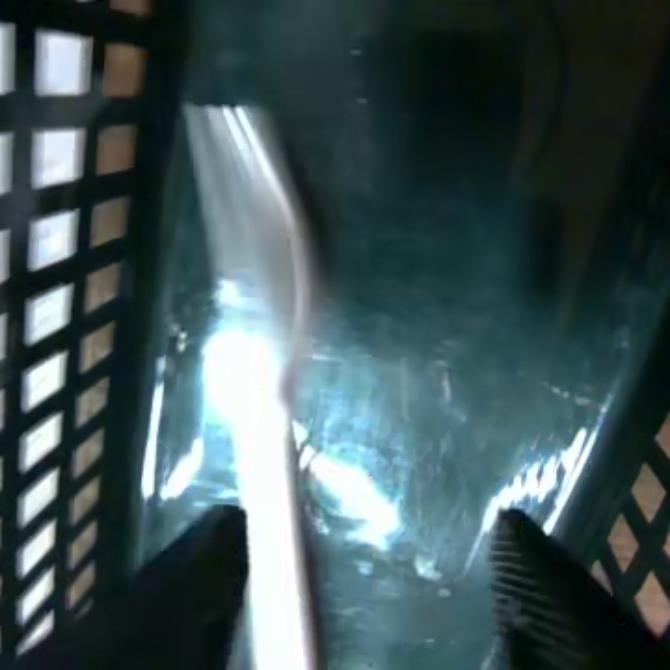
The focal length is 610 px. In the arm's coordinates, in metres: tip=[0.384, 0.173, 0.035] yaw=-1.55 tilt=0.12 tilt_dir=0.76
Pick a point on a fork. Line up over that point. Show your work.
Fork: at (265, 428)
Going straight down, the gripper lands at: (383, 411)
Error right in the image ≈ -0.028 m
Error up in the image ≈ -0.006 m
Image right, in the arm's axes = (cos(yaw), sin(yaw)) = (cos(-1.55), sin(-1.55)) = (0.021, -1.000)
Image up, in the arm's axes = (-sin(yaw), cos(yaw)) = (1.000, 0.021)
Move = error right · image right + error up · image up = -0.028 · (0.021, -1.000) + (-0.006) · (1.000, 0.021) = (-0.007, 0.028) m
Goal = tip + move = (0.384, 0.173) + (-0.007, 0.028) = (0.377, 0.201) m
Distance to move = √((-0.007)² + 0.028²) = 0.029 m
Already lined up (within 0.02 m)? 0.029 ≥ 0.02, so no
